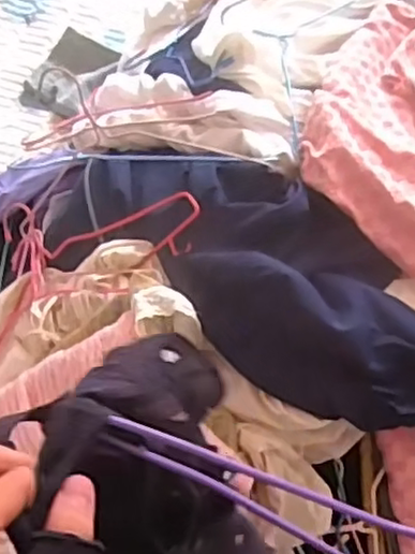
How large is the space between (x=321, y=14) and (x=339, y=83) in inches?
7.27

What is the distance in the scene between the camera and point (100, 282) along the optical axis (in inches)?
31.83

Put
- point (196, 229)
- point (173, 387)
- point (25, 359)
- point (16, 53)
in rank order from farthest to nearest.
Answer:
point (16, 53)
point (25, 359)
point (196, 229)
point (173, 387)

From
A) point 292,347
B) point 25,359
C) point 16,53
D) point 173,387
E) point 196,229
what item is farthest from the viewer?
point 16,53

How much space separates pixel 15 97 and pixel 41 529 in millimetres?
1007

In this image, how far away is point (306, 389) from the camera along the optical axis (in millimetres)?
699

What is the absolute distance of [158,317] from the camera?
2.365 ft

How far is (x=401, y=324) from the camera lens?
744 millimetres

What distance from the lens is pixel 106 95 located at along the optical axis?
105.2 cm

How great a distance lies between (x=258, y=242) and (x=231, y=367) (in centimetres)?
13.4

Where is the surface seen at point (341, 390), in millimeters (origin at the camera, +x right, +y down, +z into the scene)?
(130, 110, 702)

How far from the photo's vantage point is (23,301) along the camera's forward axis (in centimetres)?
91.2

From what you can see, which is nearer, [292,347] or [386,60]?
[292,347]

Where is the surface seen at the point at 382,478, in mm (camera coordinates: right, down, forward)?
(194, 223, 799)

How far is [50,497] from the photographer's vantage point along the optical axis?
1.034 ft

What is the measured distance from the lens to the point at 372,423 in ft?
2.35

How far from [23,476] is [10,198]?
2.428ft

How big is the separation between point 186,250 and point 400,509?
0.36m

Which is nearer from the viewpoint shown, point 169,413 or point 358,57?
point 169,413

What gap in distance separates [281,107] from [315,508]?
46.5 cm

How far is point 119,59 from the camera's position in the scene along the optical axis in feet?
3.96

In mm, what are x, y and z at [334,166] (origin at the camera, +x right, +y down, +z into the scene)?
(140, -121, 798)

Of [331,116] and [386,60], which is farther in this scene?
[386,60]
